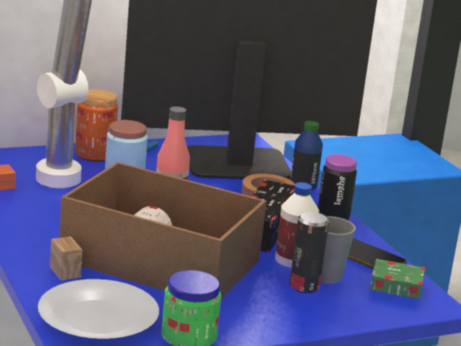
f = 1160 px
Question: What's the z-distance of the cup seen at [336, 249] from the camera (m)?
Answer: 2.02 m

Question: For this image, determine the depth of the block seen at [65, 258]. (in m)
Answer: 1.95 m

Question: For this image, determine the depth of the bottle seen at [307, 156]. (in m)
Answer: 2.41 m

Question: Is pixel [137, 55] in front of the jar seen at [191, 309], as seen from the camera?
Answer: nope

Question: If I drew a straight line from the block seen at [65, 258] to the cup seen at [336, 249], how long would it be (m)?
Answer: 0.47 m

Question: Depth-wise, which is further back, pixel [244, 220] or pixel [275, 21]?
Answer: pixel [275, 21]

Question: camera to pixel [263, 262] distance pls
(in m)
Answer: 2.11 m

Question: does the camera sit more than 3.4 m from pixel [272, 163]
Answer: nope

